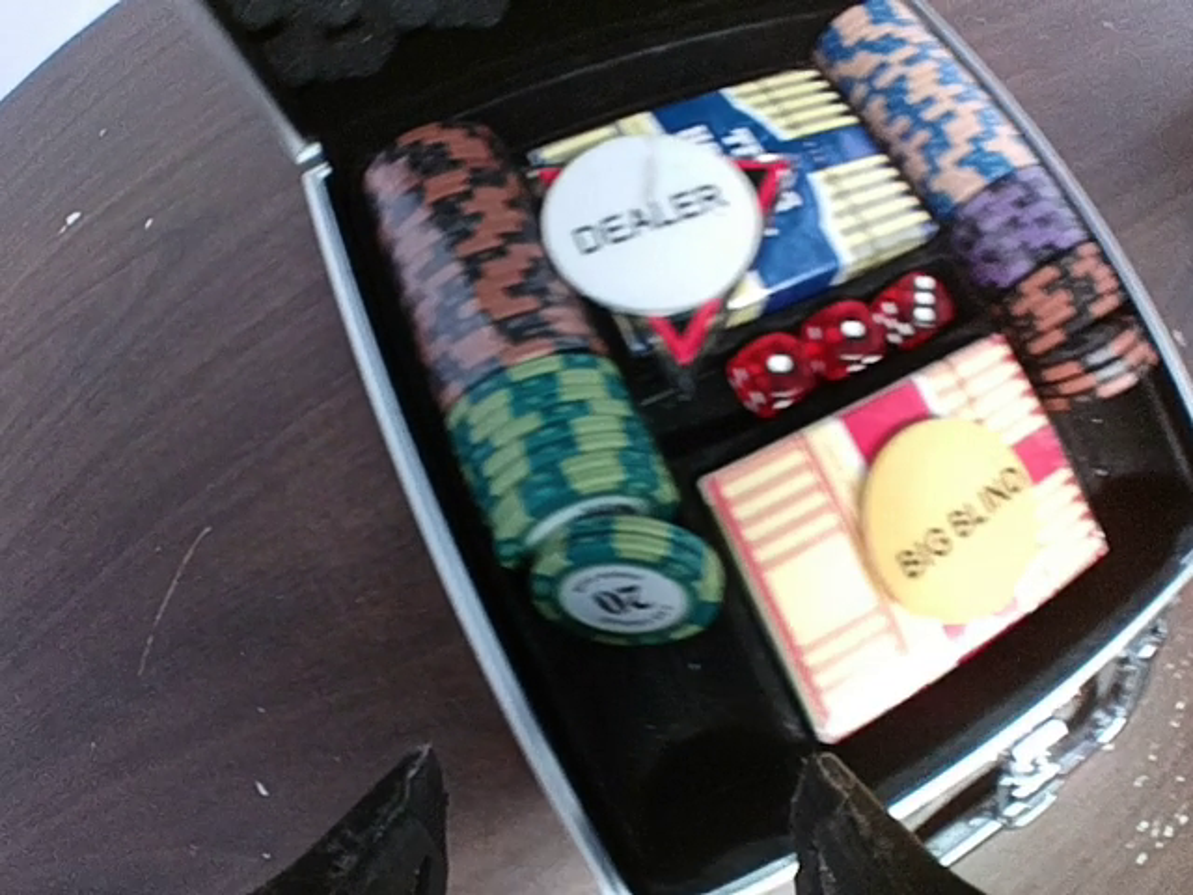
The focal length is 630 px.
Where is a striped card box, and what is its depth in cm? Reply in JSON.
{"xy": [854, 651], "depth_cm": 12.6}
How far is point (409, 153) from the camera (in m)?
0.130
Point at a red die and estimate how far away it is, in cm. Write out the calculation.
Position in the image: (768, 373)
Edge pixels: (737, 395), (805, 353)
Span in pixels = √((805 - 737)² + (395 - 353)²) = 80 px
True span ≈ 2.0 cm
Depth = focal length · true span / span in pixels = 630 · 2.0 / 80 = 15.8 cm
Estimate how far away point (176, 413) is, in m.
0.165
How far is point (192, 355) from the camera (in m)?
0.168
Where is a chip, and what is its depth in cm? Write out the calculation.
Position in the image: (619, 578)
Edge pixels: (532, 581), (724, 581)
Span in pixels = 724 - 532 = 192 px
True span ≈ 3.8 cm
Depth = focal length · true span / span in pixels = 630 · 3.8 / 192 = 12.5 cm
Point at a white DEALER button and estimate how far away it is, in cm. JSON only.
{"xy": [653, 219], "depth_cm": 13.0}
